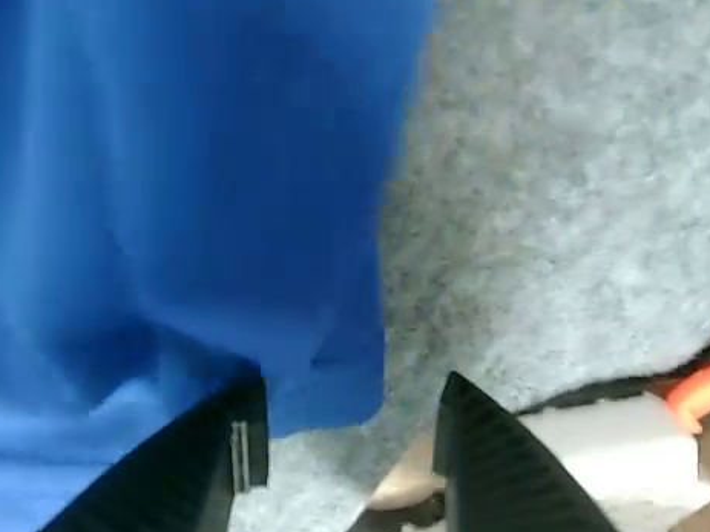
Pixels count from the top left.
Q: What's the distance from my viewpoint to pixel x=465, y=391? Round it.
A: around 13 centimetres
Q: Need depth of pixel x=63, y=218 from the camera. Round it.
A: around 10 centimetres
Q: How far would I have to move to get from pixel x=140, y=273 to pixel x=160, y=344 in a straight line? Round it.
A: around 2 centimetres
